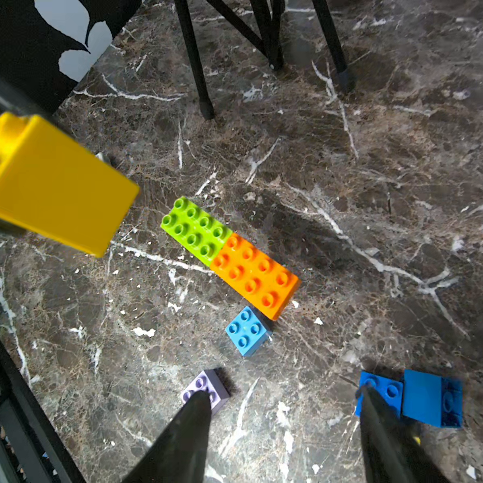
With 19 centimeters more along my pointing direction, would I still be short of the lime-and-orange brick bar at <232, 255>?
No

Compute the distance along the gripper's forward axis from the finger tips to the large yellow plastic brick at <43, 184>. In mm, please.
Approx. 27 millimeters

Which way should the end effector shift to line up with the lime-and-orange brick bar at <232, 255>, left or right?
Left

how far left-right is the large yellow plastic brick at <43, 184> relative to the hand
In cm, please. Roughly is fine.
8 centimeters to the left

